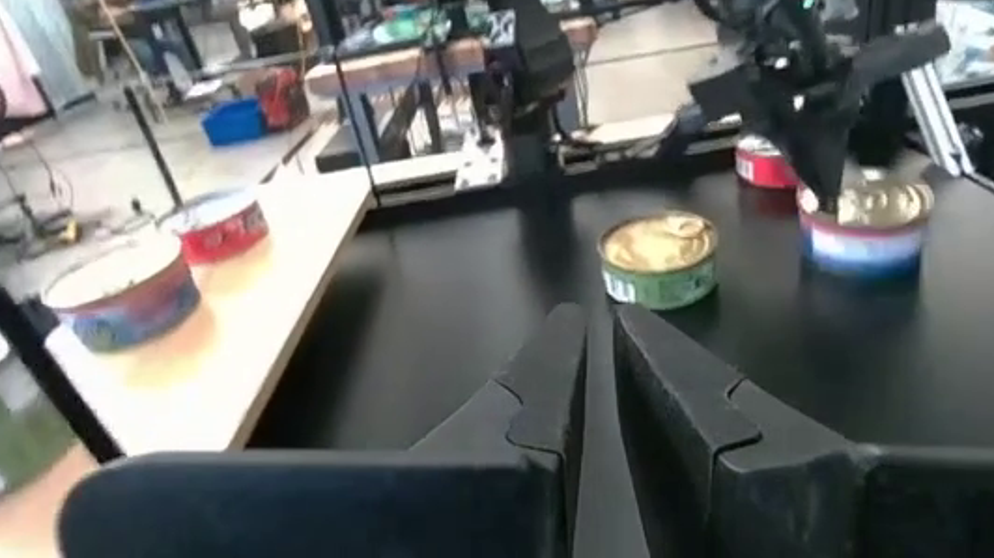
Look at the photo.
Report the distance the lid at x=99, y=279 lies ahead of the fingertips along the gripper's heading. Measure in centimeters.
26.8 cm
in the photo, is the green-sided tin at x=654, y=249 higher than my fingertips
yes
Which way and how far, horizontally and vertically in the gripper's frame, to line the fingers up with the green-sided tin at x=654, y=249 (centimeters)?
right 6.3 cm; down 10.5 cm
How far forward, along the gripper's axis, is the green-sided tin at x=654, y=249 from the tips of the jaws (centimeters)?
30.3 cm
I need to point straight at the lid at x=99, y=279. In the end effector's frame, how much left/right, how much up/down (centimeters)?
left 31.3 cm; down 11.3 cm
